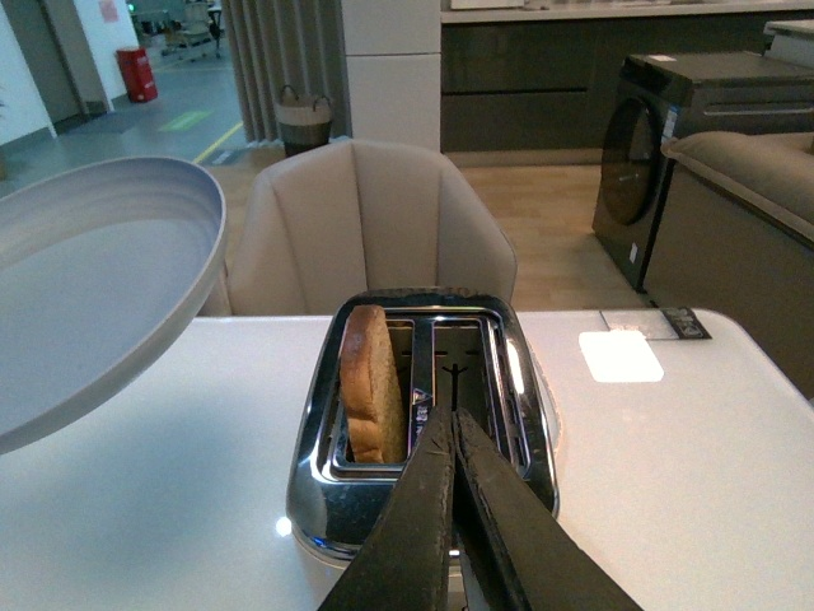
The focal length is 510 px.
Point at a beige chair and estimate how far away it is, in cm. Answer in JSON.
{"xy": [370, 217], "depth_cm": 92.5}
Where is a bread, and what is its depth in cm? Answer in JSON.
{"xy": [373, 383], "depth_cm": 30.6}
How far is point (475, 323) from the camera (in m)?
0.404
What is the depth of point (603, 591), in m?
0.059
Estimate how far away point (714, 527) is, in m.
0.464
